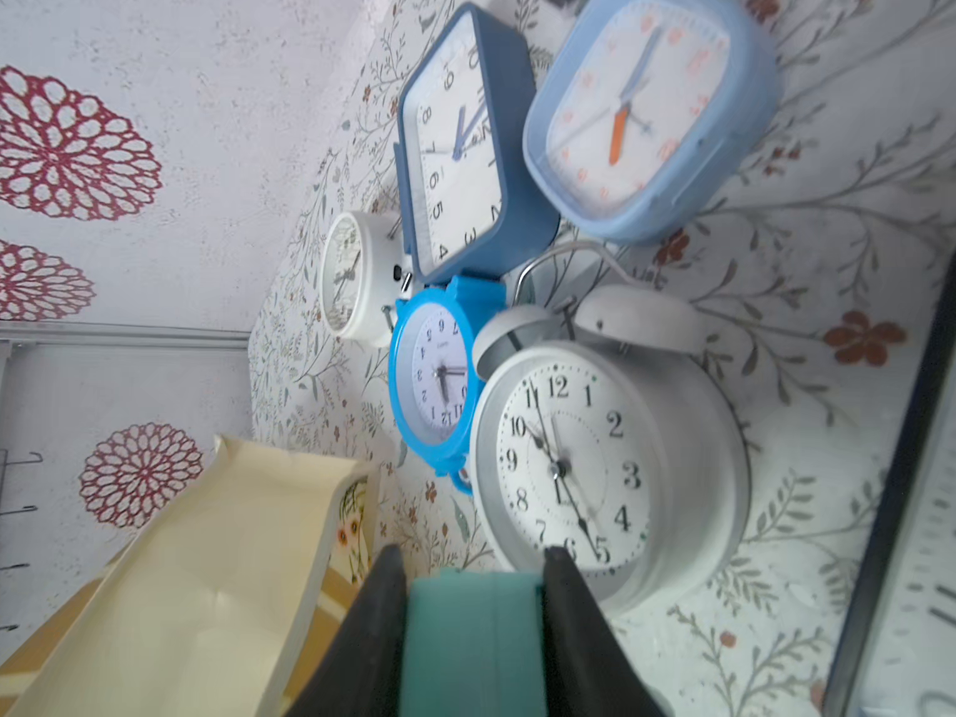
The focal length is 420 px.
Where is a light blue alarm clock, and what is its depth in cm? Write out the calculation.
Pixel: (653, 109)
Edge pixels: (556, 58), (740, 162)
Size in pixels = √((740 − 556)² + (162 − 58)²) = 211 px
Actual size ≈ 9.6 cm
Distance = focal length × actual size ÷ size in pixels = 420 × 9.6 ÷ 211 = 19.1 cm
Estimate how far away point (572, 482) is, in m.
0.18
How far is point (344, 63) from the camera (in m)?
0.50
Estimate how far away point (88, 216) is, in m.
0.59
